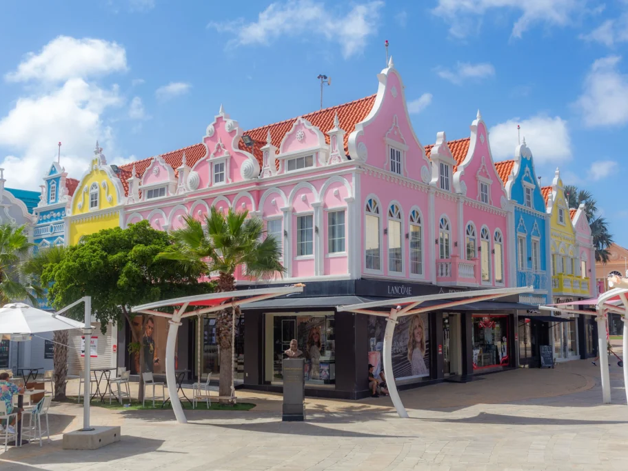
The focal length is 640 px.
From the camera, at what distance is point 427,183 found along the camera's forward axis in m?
23.2

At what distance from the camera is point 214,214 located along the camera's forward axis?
58.3ft

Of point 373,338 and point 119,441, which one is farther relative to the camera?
point 373,338

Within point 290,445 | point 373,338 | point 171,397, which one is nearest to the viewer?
point 290,445

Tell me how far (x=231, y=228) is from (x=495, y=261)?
47.7 feet

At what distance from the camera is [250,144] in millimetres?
24012

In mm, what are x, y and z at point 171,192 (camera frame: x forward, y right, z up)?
(25630, -5663, 1734)

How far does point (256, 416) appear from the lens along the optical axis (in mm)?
15995

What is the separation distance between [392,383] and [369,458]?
4.58 meters

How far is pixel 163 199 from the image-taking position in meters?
25.5

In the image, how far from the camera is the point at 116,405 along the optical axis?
18473 millimetres

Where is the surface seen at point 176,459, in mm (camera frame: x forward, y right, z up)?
(10892, -2337, -3798)

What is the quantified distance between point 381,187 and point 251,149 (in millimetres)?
5578

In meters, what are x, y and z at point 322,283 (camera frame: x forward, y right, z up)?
(20.00, 0.28, -1.51)

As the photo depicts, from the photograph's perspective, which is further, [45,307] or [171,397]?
[45,307]

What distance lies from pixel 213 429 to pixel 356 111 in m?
12.8

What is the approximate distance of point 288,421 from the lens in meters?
15.1

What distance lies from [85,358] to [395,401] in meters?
7.37

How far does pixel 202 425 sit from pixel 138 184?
49.3ft

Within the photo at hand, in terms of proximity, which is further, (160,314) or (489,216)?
(489,216)

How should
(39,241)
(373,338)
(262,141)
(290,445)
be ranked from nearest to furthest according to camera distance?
(290,445) → (373,338) → (262,141) → (39,241)

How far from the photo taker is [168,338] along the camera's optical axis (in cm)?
1477

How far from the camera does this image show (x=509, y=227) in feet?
94.9
